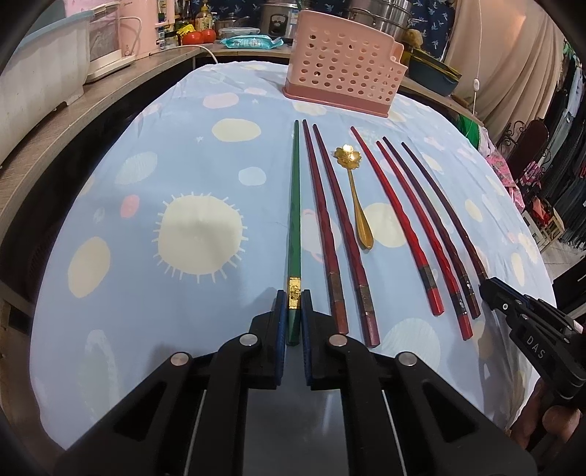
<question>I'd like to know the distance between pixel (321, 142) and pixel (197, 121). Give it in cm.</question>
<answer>14.4 cm.</answer>
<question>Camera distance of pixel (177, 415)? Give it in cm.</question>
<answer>3.9 cm.</answer>
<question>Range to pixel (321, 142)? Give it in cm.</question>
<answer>22.7 cm.</answer>
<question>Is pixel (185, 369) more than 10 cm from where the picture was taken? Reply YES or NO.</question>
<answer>NO.</answer>
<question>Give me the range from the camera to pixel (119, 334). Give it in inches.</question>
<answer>3.7 in.</answer>
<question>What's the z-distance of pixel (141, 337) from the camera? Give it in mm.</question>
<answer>97 mm.</answer>
